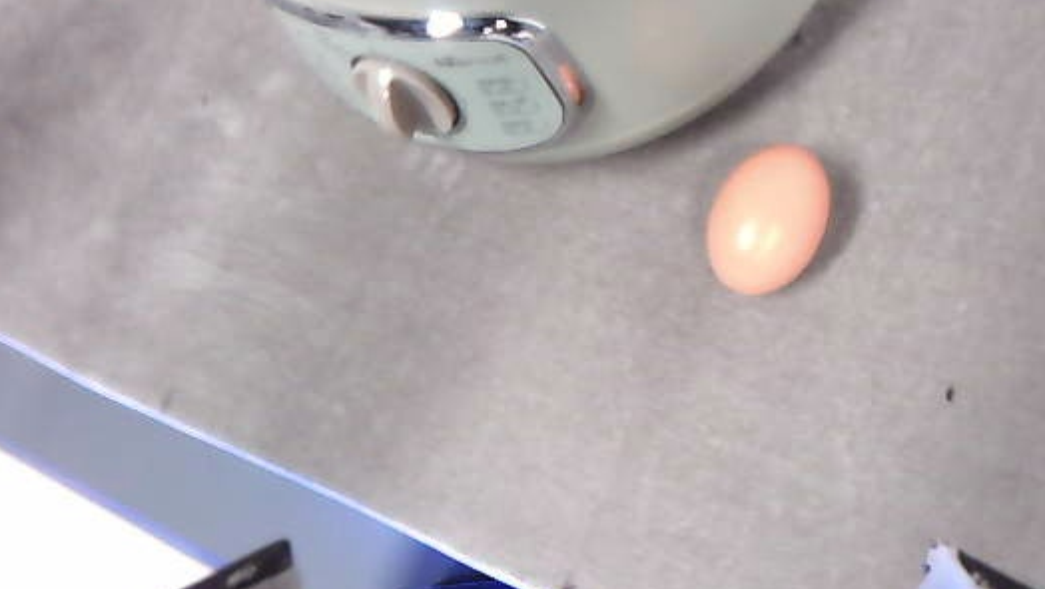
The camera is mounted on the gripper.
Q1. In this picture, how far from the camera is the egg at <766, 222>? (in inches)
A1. 13.0 inches

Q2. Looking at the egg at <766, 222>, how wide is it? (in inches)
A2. 1.7 inches

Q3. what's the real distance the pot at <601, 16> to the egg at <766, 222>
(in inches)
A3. 3.6 inches

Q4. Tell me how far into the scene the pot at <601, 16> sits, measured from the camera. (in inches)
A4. 11.4 inches

